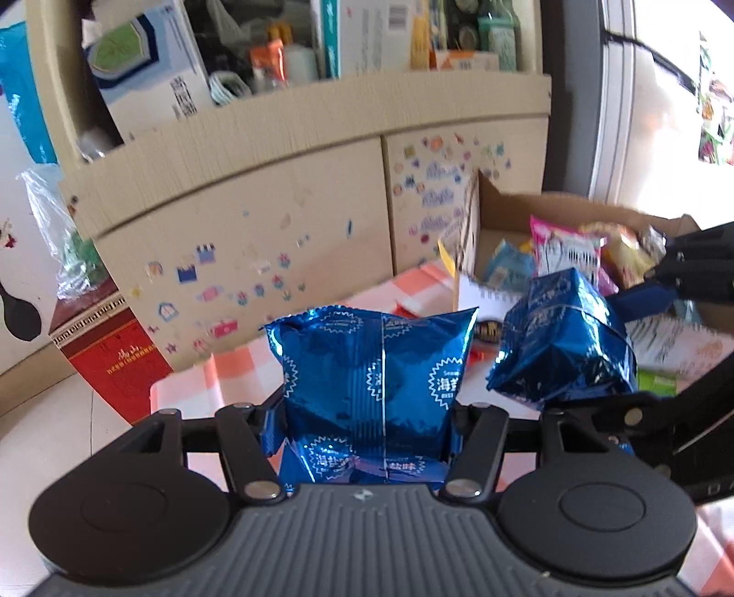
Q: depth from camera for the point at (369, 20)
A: Roughly 20.8 centimetres from the viewpoint.
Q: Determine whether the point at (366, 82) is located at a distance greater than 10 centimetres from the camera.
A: yes
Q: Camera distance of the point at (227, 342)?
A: Estimated at 32.4 centimetres.
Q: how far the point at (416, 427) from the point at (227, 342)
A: The distance is about 27.2 centimetres.
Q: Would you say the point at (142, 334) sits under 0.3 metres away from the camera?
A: no
